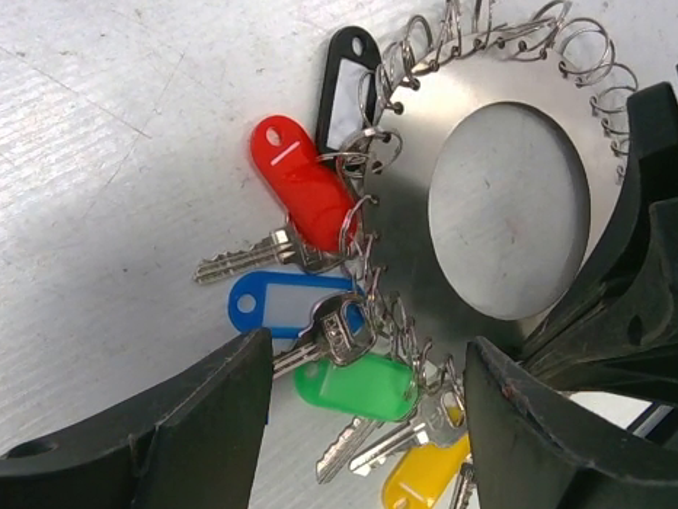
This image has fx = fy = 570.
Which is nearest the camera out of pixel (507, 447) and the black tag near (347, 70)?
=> Pixel (507, 447)
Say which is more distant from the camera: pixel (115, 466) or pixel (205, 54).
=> Pixel (205, 54)
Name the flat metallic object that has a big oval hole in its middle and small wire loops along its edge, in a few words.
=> a metal key ring plate
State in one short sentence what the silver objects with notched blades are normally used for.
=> They are used to open and close locks.
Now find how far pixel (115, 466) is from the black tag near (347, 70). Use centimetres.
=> Approximately 16 cm
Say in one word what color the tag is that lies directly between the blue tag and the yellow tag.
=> Green
